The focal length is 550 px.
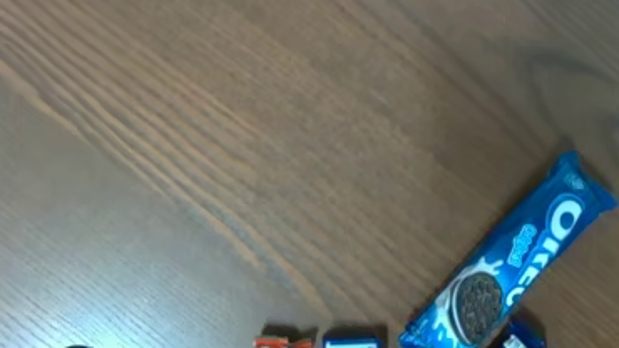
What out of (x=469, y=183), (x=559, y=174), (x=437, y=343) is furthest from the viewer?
(x=469, y=183)

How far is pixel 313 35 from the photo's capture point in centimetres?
42.0

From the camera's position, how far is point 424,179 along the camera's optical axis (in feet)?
1.335

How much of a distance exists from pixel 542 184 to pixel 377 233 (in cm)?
12.4

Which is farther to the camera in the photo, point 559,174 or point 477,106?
point 477,106

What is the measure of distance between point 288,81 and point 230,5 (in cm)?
7.3

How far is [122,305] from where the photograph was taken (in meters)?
0.383

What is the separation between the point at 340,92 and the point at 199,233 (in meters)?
0.147

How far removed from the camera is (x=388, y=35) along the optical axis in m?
0.423

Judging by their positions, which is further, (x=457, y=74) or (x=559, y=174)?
(x=457, y=74)

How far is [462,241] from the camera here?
1.315 feet

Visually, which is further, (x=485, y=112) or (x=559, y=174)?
(x=485, y=112)

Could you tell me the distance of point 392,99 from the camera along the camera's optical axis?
0.415 m

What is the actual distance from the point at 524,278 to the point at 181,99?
0.899 ft

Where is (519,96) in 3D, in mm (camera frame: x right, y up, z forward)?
(167, 62, 421)

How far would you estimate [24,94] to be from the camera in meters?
0.402

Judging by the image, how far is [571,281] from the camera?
400mm

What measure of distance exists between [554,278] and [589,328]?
0.046m

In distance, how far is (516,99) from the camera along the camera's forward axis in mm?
421

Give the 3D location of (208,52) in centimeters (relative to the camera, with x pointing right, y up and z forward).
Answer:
(-7.5, 9.0, 41.3)

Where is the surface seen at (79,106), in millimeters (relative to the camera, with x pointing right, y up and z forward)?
(-164, 49, 403)

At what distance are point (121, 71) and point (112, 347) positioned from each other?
0.196m

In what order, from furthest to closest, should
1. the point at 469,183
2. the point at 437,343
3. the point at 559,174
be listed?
the point at 469,183, the point at 559,174, the point at 437,343
